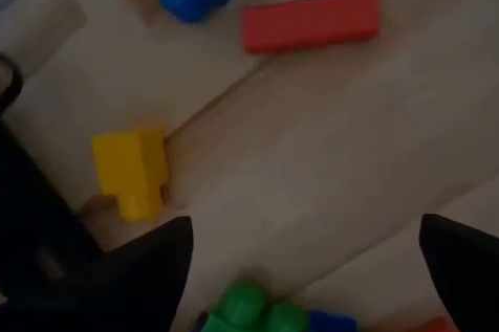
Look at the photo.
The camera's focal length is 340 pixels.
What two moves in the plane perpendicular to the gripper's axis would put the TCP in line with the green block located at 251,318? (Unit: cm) left: 2.8 centimeters; down: 10.7 centimeters
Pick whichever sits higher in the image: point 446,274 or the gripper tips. the gripper tips
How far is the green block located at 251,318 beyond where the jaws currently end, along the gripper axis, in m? about 0.073 meters
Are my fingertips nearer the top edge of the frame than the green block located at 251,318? yes
